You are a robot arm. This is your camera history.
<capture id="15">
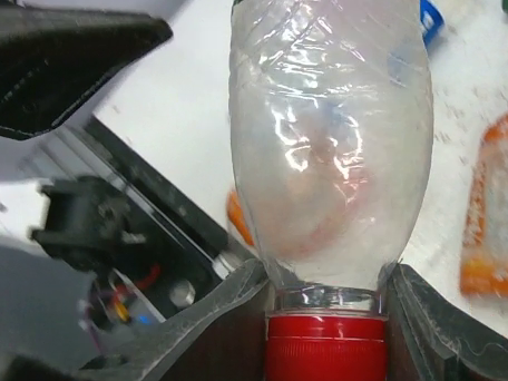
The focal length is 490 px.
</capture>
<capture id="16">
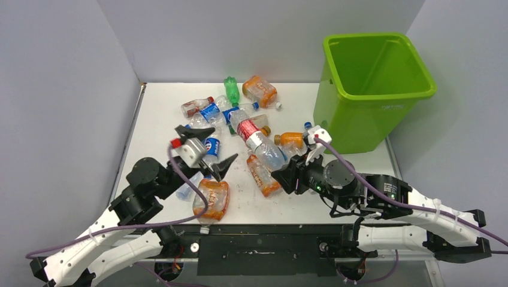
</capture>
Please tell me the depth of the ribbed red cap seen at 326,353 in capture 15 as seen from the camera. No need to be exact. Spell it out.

Eleven centimetres.

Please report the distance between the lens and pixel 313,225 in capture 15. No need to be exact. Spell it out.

Twelve centimetres.

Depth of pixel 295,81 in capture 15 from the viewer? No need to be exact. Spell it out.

Twelve centimetres.

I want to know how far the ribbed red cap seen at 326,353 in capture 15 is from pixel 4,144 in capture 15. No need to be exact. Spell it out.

Seventy-six centimetres.

